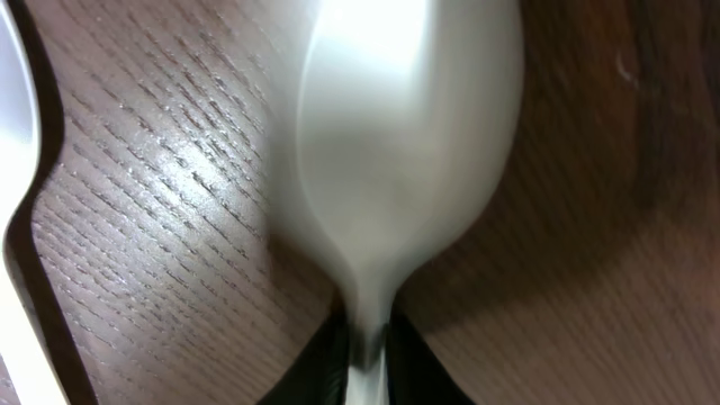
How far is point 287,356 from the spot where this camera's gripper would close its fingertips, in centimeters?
2.1

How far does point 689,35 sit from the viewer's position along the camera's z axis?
7.1 cm

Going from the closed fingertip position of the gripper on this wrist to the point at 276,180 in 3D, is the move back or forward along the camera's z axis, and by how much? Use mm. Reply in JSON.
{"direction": "back", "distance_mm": 19}

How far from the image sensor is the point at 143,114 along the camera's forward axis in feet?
0.228

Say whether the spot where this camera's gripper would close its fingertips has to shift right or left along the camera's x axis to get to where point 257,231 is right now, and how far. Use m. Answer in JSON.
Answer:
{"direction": "left", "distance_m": 0.023}

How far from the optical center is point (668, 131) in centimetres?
7.9

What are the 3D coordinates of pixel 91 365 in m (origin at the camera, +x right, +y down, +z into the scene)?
(-0.071, 0.042, 0.095)

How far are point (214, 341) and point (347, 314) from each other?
3.6 cm

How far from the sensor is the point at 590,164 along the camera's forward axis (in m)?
0.081

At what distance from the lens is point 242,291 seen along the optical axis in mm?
88

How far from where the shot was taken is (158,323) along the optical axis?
91 mm

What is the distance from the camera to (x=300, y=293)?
0.089 m

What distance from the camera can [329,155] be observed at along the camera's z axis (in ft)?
0.248

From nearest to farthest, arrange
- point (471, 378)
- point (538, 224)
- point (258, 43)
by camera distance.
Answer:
point (258, 43) → point (538, 224) → point (471, 378)

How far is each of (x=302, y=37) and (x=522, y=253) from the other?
0.070 metres

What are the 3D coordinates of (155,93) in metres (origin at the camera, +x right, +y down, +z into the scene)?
(-0.039, -0.021, 0.068)

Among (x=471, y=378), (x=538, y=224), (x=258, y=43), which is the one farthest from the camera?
(x=471, y=378)

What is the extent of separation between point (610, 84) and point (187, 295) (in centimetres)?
10.5

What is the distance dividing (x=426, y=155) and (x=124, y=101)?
0.197ft

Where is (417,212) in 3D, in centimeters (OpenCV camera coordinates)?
(1.2, 0.2, 8.2)

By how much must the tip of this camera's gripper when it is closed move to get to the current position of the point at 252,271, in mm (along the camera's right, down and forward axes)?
(-25, -18, -9)

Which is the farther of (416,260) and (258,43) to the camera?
(416,260)

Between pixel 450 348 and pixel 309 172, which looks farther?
pixel 450 348

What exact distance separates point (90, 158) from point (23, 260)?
0.104 ft

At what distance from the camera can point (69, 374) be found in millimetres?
94

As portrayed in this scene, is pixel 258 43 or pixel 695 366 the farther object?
pixel 695 366

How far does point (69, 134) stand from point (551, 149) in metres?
0.098
